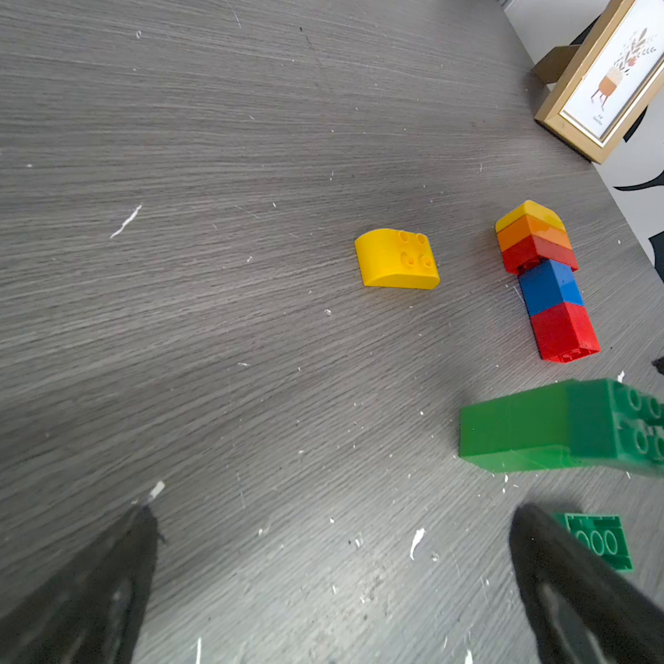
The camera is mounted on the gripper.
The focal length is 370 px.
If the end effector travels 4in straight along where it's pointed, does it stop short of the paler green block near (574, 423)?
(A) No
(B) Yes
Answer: A
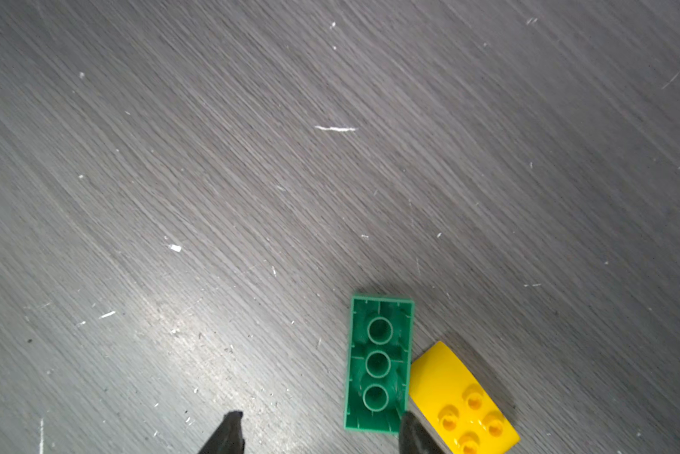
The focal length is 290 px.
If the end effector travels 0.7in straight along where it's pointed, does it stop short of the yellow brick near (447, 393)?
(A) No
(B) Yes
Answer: B
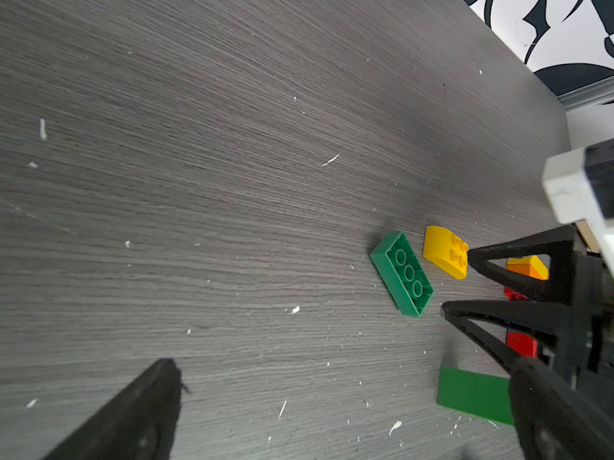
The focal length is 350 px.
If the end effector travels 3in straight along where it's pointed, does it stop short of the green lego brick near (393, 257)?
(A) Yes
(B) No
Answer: A
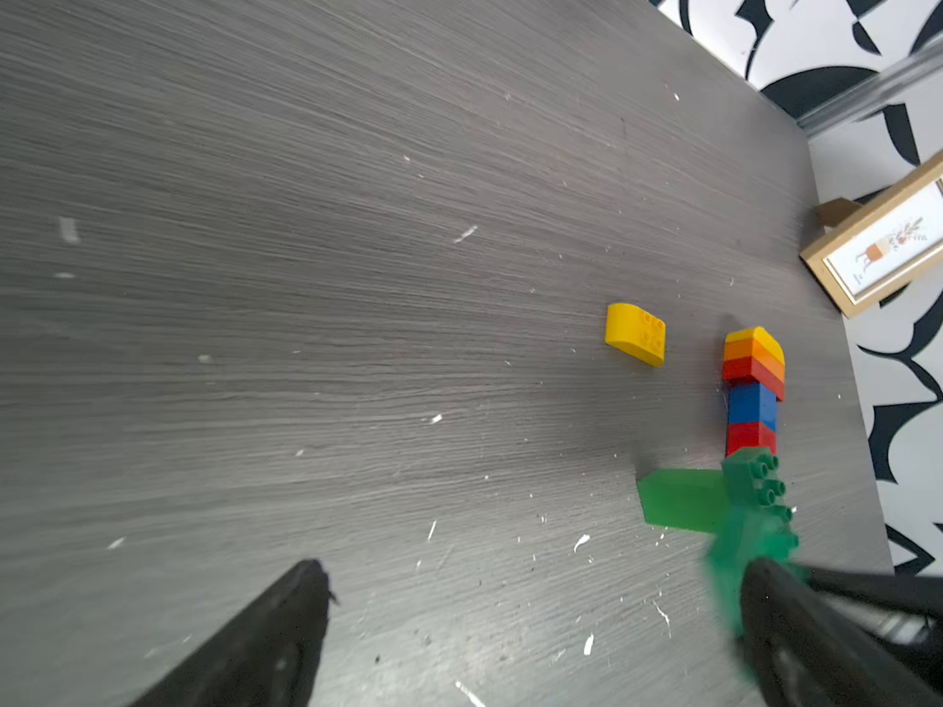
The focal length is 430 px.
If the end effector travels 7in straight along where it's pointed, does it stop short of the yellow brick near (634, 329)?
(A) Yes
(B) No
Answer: A
